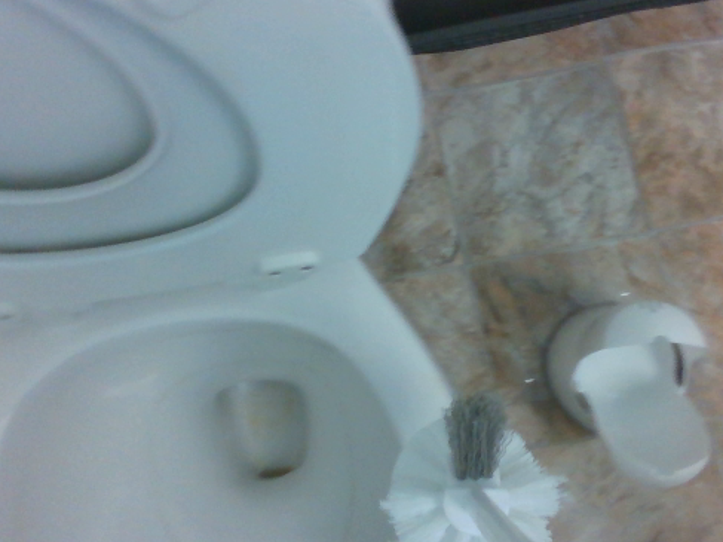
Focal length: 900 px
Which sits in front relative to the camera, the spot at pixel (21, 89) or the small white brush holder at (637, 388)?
spot at pixel (21, 89)

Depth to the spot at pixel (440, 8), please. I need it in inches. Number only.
38.2

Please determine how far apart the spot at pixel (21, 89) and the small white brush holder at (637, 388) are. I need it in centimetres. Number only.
61.8

